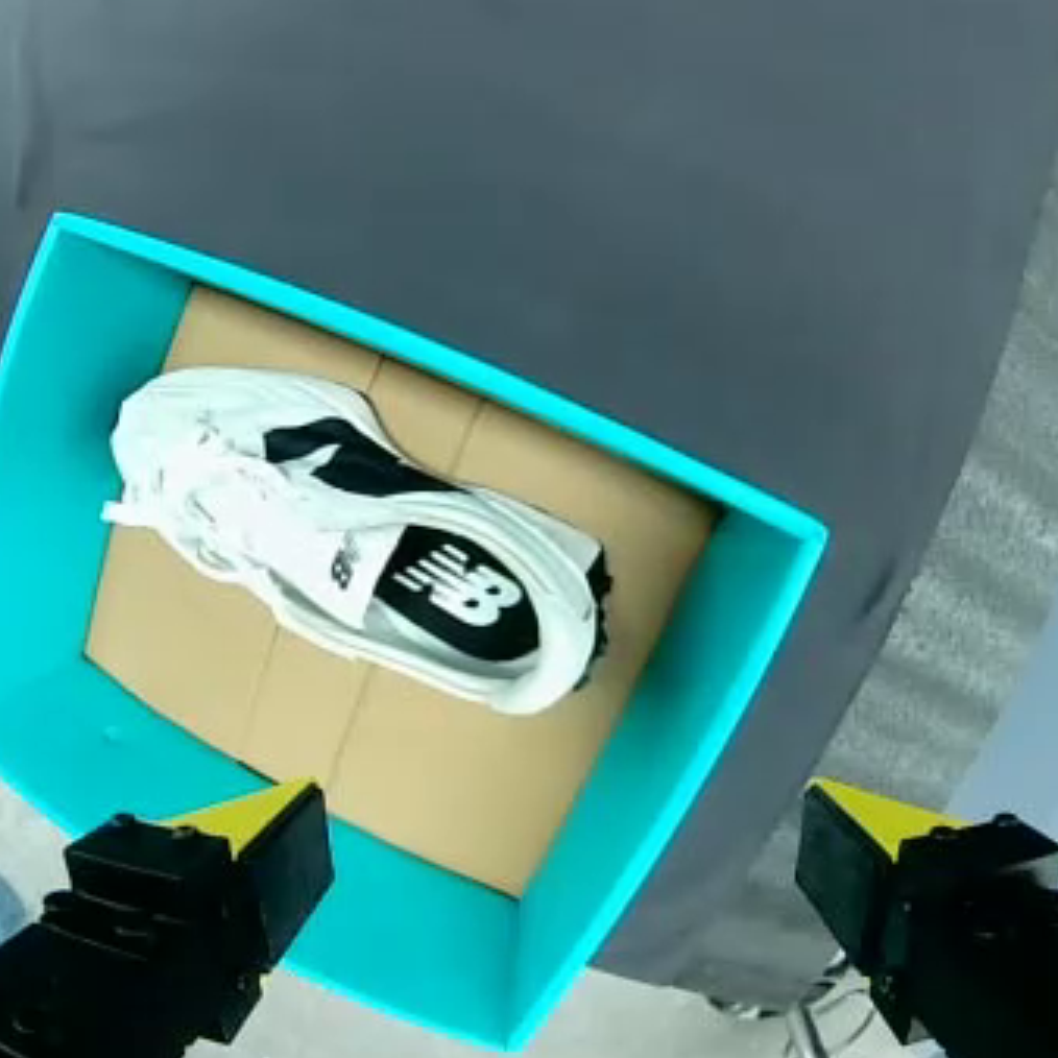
How wide is the white sneaker near 270,477 from the gripper's point of view? Report lengths in cm. Just the number.
9.2
How far would I have to move to get from the shoebox near 123,683 to the white sneaker near 270,477 in a straight line? Report lengths in cm. Just the number.
25.2
